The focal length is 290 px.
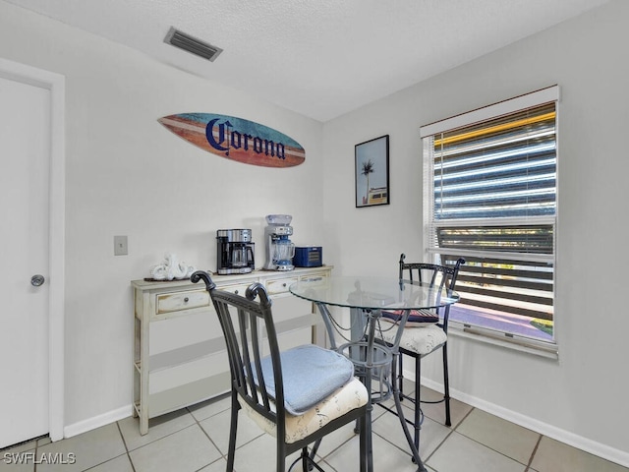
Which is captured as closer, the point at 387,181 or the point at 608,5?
the point at 608,5

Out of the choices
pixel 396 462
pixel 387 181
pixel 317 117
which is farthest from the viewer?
pixel 317 117

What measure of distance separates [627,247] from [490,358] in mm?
1054

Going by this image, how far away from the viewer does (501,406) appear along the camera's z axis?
80.6 inches

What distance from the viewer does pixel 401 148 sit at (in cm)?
267

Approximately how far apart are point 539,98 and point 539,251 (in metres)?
0.98

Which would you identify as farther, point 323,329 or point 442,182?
point 323,329

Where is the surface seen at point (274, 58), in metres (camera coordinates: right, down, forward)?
(-0.30, -1.34, 2.21)

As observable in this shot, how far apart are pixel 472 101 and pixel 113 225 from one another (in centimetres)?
276

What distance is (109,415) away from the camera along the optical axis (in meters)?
2.01

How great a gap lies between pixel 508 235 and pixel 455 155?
73cm

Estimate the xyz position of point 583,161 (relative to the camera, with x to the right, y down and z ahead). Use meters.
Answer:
(1.59, -0.44, 1.74)

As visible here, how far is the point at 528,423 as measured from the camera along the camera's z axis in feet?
6.32

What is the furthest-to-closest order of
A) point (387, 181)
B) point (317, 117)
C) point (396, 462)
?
1. point (317, 117)
2. point (387, 181)
3. point (396, 462)

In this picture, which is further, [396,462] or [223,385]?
[223,385]

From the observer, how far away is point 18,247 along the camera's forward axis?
1.78 metres

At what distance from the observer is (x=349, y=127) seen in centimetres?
313

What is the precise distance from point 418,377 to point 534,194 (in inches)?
55.4

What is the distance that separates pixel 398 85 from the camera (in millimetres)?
2578

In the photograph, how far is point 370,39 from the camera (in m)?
1.99

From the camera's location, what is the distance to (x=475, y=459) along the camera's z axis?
1666 millimetres

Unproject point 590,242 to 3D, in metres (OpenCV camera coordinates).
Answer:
(1.61, 0.04, 1.72)

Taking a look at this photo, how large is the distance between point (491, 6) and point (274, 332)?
2.15 metres
